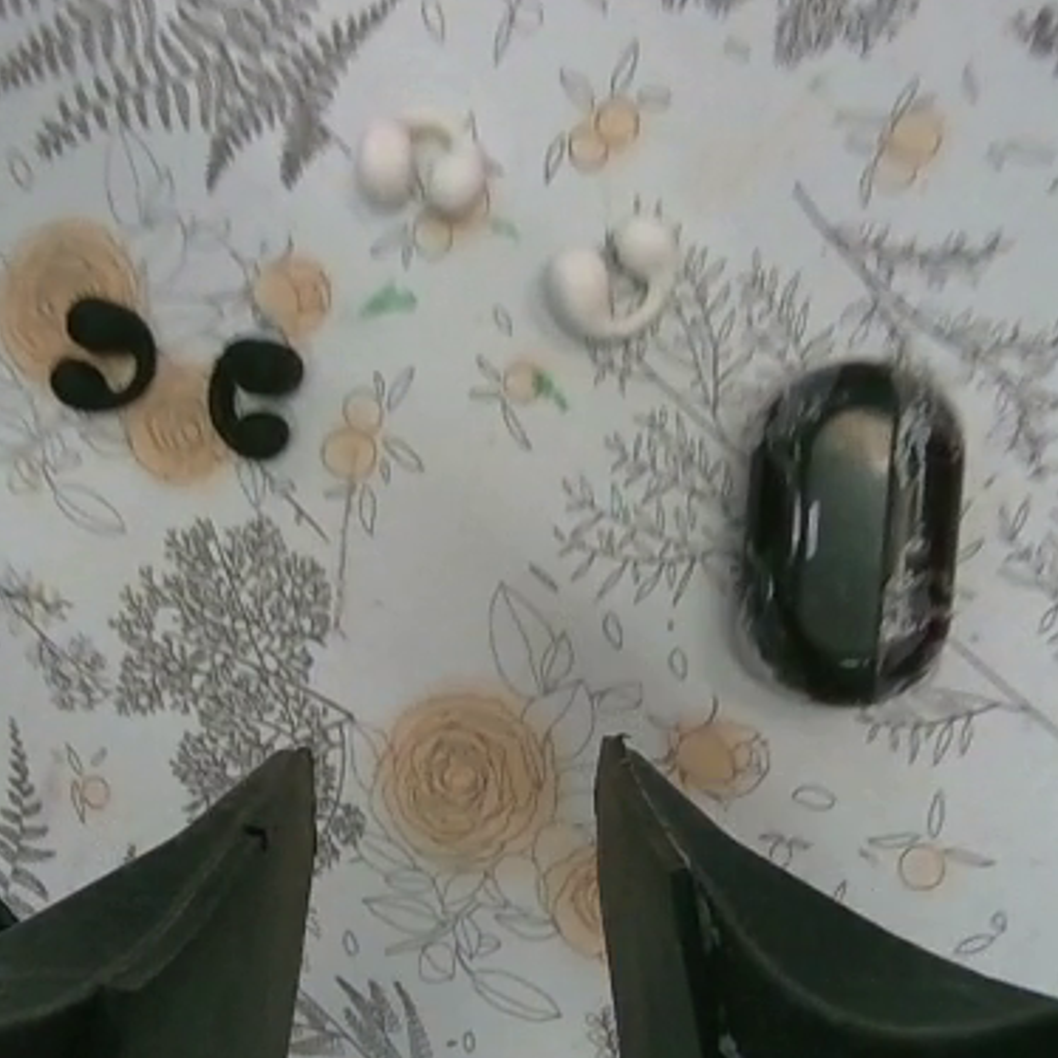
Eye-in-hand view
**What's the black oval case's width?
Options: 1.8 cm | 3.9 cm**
3.9 cm

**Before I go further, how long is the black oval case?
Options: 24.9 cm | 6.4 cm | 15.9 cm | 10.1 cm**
6.4 cm

